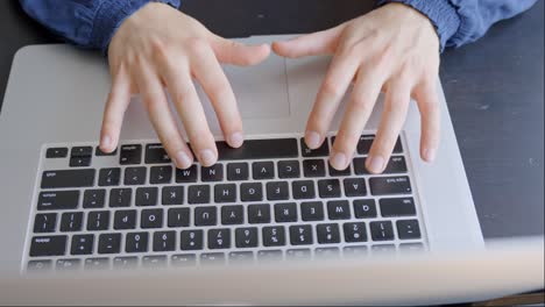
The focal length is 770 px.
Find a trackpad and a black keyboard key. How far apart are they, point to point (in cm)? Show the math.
Trackpad: at (257, 90), depth ≈ 61.5 cm
Black keyboard key: at (259, 149), depth ≈ 58.6 cm
Difference across the image ≈ 4.8 cm
Depth difference = 61.5 - 58.6 = 2.9 cm
Total distance = √(difference across the image² + depth difference²) = √(4.8² + 2.9²) = 5.6 cm
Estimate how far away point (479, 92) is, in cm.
62.5
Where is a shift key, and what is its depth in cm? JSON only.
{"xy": [68, 178], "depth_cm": 57.5}
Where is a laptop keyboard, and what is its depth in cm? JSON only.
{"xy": [216, 207], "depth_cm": 56.2}
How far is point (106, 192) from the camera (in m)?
0.570
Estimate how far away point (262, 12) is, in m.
0.661
